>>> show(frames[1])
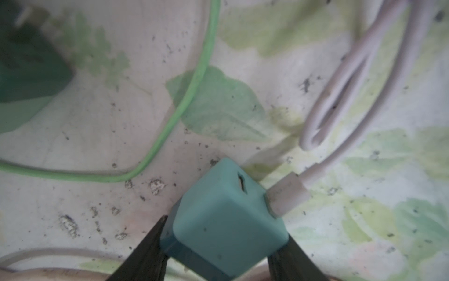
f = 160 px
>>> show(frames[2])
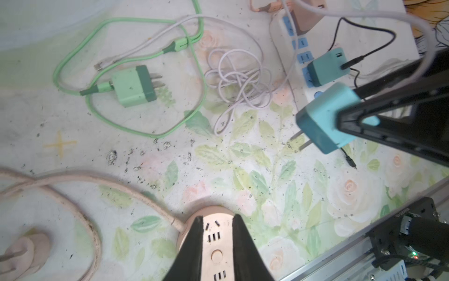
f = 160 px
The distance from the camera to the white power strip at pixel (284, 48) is two hundred seventy-seven millimetres.
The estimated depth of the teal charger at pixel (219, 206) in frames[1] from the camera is sixty-three millimetres.
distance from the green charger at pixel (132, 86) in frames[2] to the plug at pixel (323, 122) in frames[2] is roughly two hundred fourteen millimetres
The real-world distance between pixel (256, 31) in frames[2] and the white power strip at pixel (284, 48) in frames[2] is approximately sixty millimetres.
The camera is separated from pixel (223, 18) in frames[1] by sixty-three millimetres.
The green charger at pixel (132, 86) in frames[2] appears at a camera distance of two hundred millimetres.
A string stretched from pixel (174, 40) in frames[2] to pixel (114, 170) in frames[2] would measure one hundred ninety millimetres.
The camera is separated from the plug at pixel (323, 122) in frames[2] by one hundred thirty-one millimetres.
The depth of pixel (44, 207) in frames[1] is one hundred millimetres.
